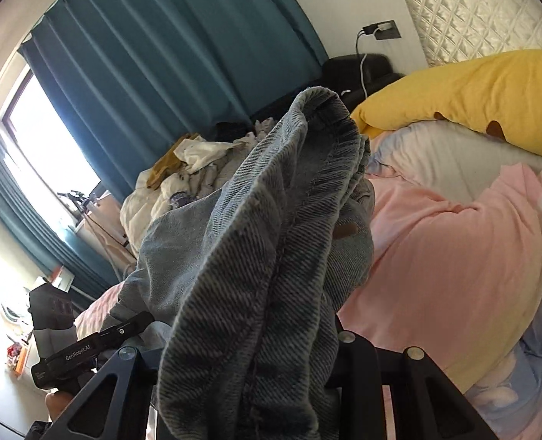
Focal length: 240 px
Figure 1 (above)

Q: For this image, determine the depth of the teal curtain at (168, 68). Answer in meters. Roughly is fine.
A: Somewhere near 1.12 m.
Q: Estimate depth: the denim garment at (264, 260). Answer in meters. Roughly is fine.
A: That's 0.07 m.
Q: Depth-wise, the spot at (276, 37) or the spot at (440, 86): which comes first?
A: The closer one is the spot at (440, 86).
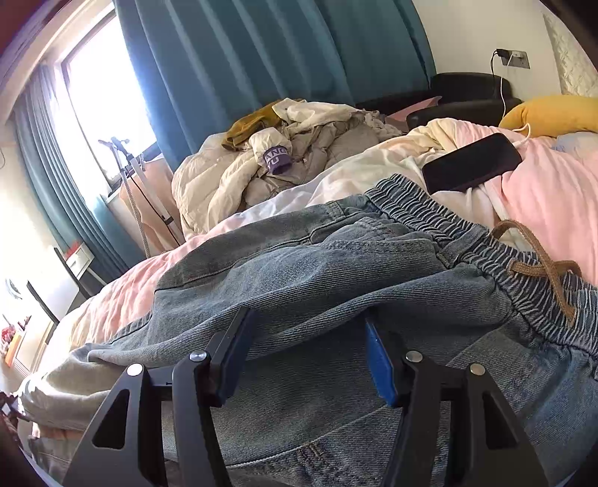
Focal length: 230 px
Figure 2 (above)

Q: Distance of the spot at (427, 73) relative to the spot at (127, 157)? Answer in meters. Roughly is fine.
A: I'd say 1.83 m.
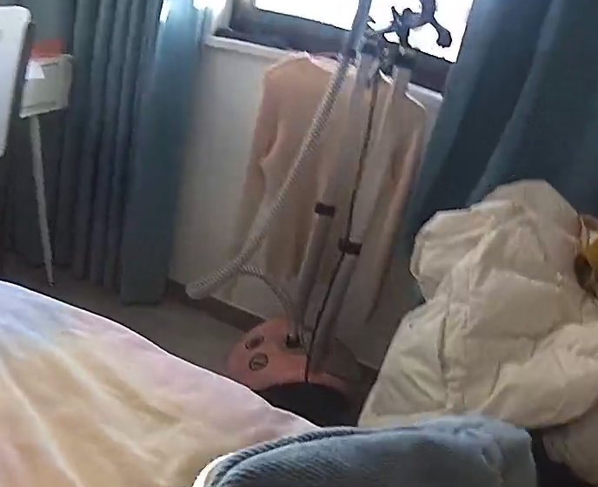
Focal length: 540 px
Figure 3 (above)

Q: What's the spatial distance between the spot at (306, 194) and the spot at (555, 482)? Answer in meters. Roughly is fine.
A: approx 0.83 m
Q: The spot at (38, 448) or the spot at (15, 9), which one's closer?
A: It looks like the spot at (38, 448) is nearer.
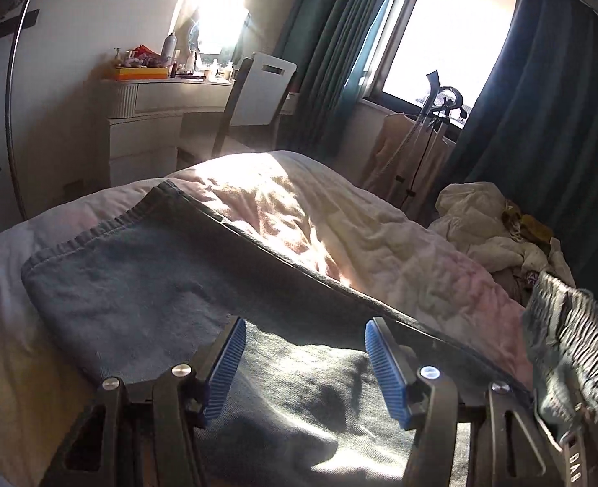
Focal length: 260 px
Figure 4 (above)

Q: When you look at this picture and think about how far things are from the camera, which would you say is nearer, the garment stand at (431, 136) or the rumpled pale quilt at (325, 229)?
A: The rumpled pale quilt.
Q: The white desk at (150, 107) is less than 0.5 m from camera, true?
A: no
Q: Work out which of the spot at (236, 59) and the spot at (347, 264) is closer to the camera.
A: Going with the spot at (347, 264).
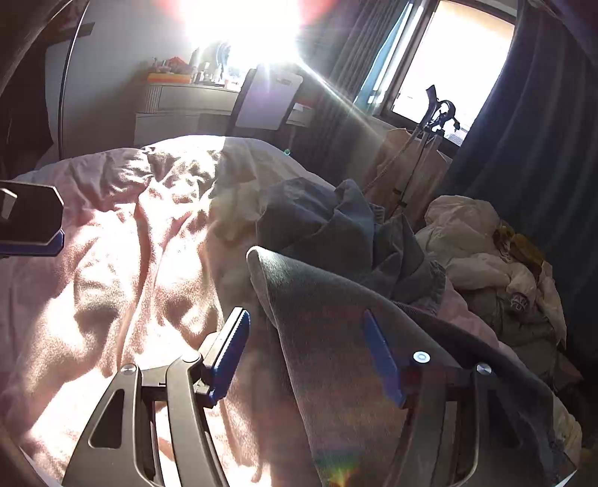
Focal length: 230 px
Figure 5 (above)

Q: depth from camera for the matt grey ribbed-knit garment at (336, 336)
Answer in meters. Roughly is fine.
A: About 0.12 m.
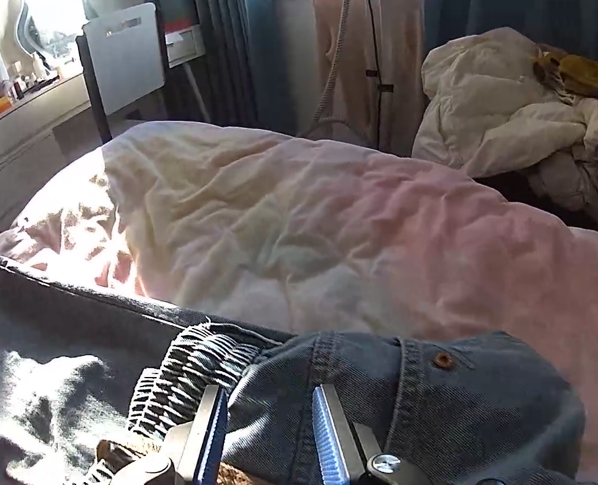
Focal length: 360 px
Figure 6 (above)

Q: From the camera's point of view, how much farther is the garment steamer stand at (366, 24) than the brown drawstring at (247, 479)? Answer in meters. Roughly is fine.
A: 0.87 m behind.
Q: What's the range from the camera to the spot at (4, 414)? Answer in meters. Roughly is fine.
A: I'd say 0.20 m.
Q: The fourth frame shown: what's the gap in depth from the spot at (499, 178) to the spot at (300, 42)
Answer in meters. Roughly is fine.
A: That's about 0.32 m.
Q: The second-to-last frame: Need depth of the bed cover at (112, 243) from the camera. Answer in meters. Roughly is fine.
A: Around 0.18 m.
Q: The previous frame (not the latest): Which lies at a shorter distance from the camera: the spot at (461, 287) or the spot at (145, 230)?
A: Going with the spot at (145, 230).
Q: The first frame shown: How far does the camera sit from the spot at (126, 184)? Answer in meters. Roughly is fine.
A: Depth: 1.42 m.
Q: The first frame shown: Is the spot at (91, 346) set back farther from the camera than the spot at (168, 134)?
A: no
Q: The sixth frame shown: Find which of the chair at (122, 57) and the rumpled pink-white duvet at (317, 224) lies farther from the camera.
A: The chair.
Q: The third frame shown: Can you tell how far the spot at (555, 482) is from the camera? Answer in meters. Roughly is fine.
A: Approximately 0.76 m.
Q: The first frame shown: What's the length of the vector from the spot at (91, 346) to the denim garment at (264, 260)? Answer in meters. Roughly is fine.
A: About 0.21 m apart.
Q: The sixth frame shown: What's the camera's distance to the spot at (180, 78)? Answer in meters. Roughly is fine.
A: Maybe 1.52 m.
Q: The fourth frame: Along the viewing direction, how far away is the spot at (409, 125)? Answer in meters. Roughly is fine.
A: About 1.15 m.
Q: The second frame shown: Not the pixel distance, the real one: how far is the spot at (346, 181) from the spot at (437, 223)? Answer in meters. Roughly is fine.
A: Close to 0.15 m.
